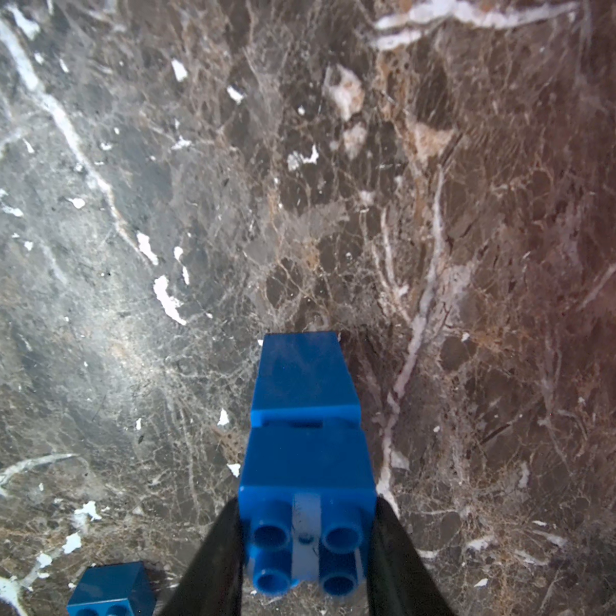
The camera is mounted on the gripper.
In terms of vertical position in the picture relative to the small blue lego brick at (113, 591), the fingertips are further up.
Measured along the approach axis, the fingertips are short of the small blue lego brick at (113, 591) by 3.7 cm.
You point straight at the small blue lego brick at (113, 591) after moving 9.8 cm to the left and 11.0 cm down.
